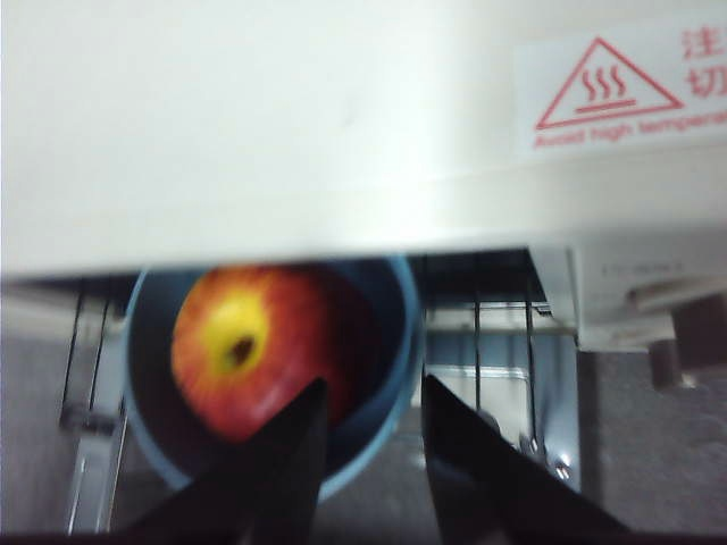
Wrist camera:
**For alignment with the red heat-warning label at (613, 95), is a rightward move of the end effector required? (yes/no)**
yes

